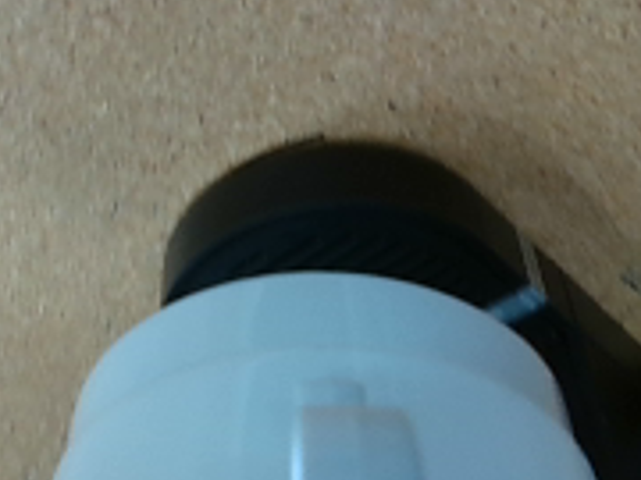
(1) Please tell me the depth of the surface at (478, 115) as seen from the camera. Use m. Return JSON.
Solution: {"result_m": 0.339}
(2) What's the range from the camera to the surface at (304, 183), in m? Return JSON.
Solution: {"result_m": 0.328}
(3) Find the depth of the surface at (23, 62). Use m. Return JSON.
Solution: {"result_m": 0.315}
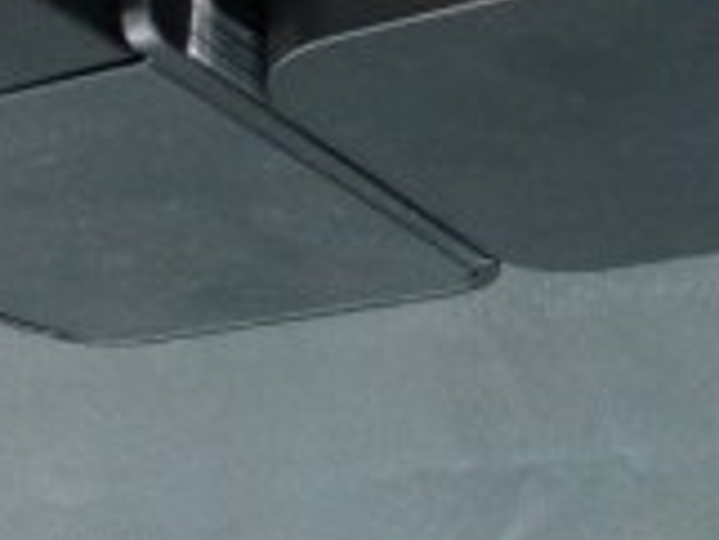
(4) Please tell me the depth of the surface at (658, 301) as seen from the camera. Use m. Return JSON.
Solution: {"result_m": 0.384}
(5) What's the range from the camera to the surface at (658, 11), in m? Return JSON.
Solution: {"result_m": 0.184}
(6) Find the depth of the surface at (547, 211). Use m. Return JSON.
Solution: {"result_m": 0.256}
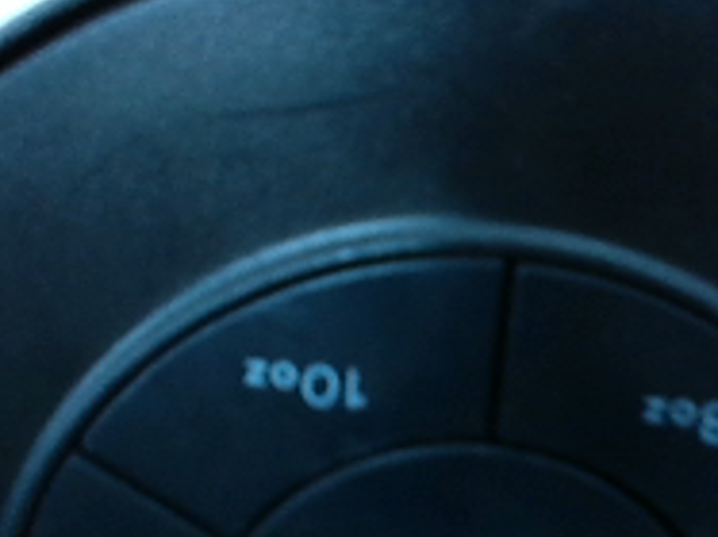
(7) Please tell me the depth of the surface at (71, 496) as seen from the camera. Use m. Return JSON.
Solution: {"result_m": 0.085}
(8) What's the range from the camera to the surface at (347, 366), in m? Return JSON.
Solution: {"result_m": 0.080}
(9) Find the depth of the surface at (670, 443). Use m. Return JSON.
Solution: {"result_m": 0.080}
